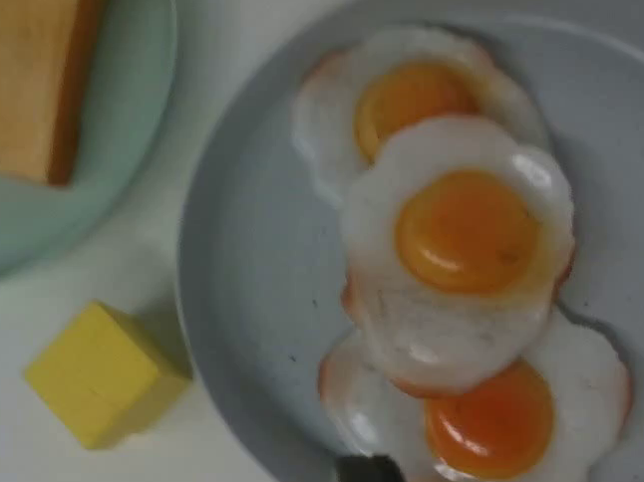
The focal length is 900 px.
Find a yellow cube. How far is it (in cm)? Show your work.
Location: (108, 382)
Edges: (62, 332), (149, 425)
Span in pixels = √((149 - 62)² + (425 - 332)²) = 127 px
Real span ≈ 4.2 cm
Depth = focal length × real span / span in pixels = 900 × 4.2 / 127 = 29.8 cm
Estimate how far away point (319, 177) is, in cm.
30.3
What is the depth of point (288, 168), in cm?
31.1
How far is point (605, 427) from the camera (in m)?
0.27
